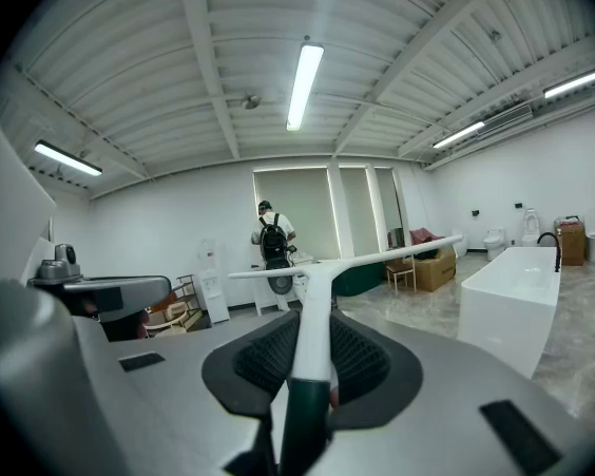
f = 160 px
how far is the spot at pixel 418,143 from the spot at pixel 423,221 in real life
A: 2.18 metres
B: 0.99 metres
A: 2.18 metres
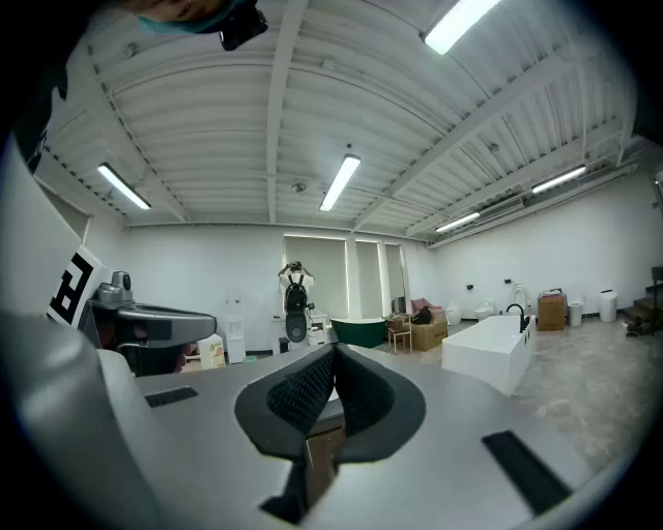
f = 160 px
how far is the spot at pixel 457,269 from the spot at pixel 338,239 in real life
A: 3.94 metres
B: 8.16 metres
A: 3.94 metres
